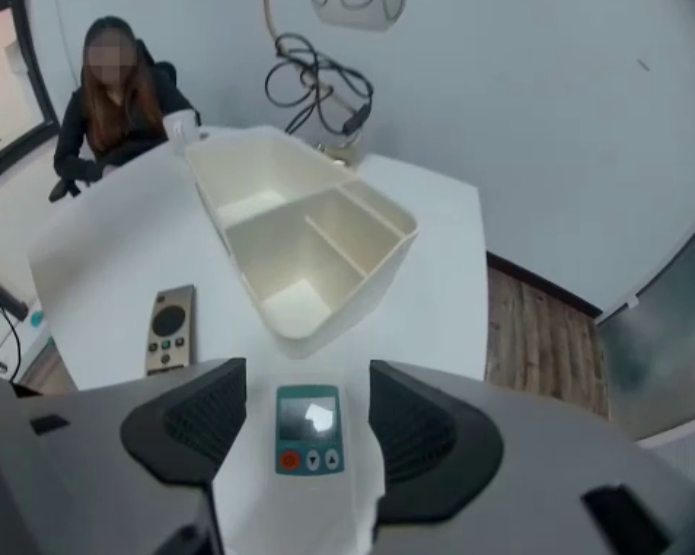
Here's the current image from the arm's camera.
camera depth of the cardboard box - No cardboard box in this image.
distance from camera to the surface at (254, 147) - 24.6 cm.
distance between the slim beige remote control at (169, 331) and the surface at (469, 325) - 29.8 cm.
